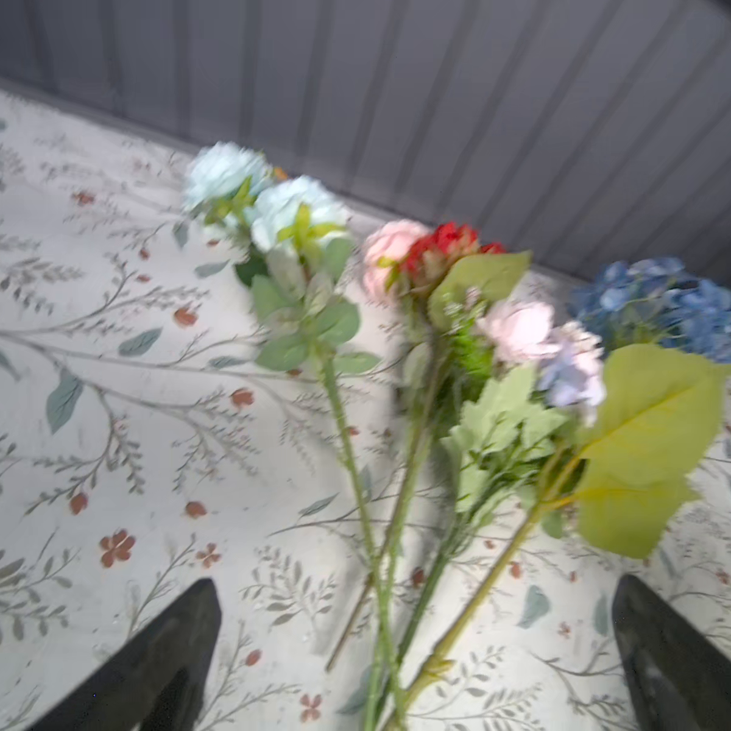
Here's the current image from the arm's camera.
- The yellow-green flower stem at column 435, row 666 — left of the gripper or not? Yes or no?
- no
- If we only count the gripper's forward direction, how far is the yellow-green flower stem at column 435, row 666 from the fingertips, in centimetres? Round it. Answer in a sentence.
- Measured along the approach axis, the fingertips are short of the yellow-green flower stem at column 435, row 666 by 7 centimetres.
